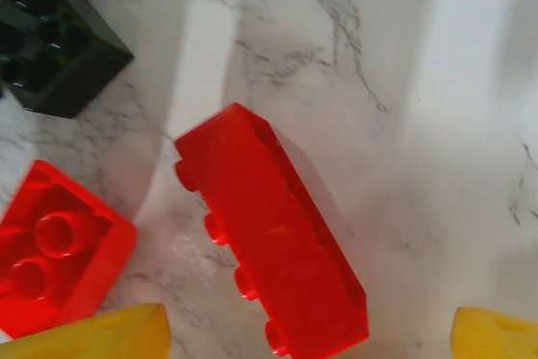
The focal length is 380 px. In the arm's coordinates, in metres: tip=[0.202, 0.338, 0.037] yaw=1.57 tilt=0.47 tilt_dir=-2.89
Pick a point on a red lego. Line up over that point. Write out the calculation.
Red lego: at (294, 267)
Where the gripper would land: (310, 325)
Gap right in the image ~ -0.003 m
Gap up in the image ~ 0.015 m
Image right, in the arm's axes = (cos(yaw), sin(yaw)) = (cos(1.57), sin(1.57)) = (0.001, 1.000)
Image up, in the arm's axes = (-sin(yaw), cos(yaw)) = (-1.000, 0.001)
Move = gap right * image right + gap up * image up = -0.003 * (0.001, 1.000) + 0.015 * (-1.000, 0.001) = (-0.015, -0.003) m
Goal = tip + move = (0.202, 0.338) + (-0.015, -0.003) = (0.187, 0.335) m
Length of the move = sqrt((-0.015)**2 + (-0.003)**2) = 0.015 m
Already lined up (within 0.02 m)? 0.015 < 0.02, so yes
